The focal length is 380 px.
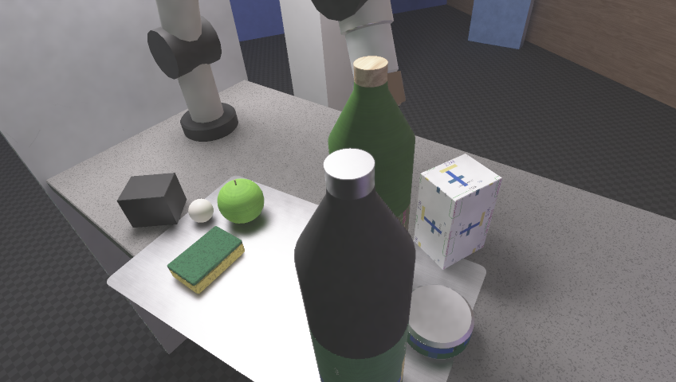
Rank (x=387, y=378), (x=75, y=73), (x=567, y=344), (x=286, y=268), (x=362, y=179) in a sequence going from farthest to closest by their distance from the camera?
(x=75, y=73) > (x=286, y=268) > (x=567, y=344) > (x=387, y=378) > (x=362, y=179)

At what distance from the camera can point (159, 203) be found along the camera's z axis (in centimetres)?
61.1

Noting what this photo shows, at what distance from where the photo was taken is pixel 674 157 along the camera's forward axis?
182.2 centimetres

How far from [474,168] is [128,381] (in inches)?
48.93

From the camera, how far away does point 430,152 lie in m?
0.755

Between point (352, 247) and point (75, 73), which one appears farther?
point (75, 73)

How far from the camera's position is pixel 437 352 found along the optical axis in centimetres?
43.0

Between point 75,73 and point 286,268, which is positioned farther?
point 75,73

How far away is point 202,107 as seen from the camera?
2.662ft

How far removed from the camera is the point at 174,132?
87.9 centimetres

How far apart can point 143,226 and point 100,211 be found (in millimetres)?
111

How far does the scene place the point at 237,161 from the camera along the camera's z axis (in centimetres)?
77.4

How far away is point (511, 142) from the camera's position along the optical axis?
200.2cm

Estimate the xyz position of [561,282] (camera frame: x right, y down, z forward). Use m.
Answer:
(0.301, 0.124, 0.512)

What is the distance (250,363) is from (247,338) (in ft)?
0.108

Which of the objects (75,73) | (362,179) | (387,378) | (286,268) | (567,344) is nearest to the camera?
(362,179)

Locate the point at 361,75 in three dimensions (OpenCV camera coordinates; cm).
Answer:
(2.0, -10.0, 32.8)

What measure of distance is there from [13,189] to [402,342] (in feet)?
7.903

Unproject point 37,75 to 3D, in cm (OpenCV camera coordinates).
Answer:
(-55.0, -21.2, 69.5)

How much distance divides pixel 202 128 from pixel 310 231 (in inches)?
25.46

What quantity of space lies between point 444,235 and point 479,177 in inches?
3.40

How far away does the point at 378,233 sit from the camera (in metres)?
0.237
